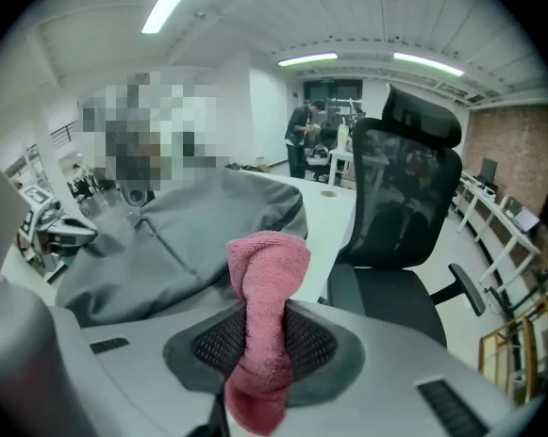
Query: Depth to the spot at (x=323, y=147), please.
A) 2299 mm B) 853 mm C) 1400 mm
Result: A) 2299 mm
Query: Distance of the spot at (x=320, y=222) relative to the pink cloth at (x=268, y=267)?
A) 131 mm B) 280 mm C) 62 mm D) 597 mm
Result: B) 280 mm
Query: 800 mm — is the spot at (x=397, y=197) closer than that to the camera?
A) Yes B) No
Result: A) Yes
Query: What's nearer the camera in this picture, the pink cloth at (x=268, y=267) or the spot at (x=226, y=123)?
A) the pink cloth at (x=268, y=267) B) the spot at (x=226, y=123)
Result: A) the pink cloth at (x=268, y=267)
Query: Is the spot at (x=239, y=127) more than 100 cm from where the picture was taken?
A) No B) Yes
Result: B) Yes
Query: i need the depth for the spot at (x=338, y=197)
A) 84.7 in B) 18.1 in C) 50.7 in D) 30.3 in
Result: B) 18.1 in
